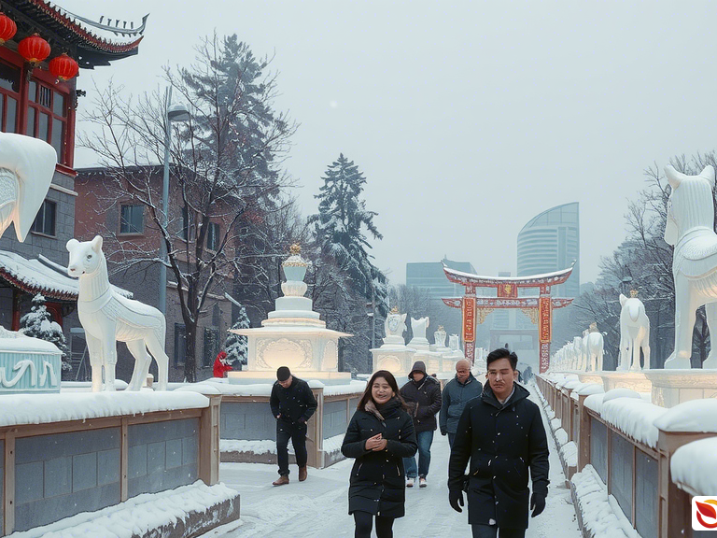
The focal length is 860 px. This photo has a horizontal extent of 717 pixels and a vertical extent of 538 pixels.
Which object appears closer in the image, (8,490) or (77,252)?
(8,490)

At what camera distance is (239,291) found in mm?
44787

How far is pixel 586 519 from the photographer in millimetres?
7928

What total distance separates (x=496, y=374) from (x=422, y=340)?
94.9ft

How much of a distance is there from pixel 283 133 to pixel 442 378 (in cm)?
1594

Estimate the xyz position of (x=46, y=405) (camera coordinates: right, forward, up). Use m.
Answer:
(-2.13, 5.83, -0.93)

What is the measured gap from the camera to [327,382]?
16460mm

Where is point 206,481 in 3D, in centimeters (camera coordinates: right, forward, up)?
(-157, 886, -220)

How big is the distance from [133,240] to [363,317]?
20.4 metres

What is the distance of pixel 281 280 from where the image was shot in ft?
114

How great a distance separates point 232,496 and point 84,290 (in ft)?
8.64

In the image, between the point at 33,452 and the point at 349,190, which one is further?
the point at 349,190

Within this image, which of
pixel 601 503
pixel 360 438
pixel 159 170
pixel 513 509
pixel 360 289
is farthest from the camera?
pixel 360 289

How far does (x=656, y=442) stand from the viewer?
4.71m

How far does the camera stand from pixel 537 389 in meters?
52.7

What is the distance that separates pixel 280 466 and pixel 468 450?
267 inches

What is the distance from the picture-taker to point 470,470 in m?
5.55

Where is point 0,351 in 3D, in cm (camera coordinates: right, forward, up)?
(-268, 638, -62)

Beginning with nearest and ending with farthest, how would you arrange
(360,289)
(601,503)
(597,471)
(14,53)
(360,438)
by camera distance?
(360,438) → (601,503) → (597,471) → (14,53) → (360,289)

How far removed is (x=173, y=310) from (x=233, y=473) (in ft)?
78.0

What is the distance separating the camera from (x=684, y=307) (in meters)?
9.01

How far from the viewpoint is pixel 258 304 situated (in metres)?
43.2

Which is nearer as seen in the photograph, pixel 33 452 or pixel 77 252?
pixel 33 452
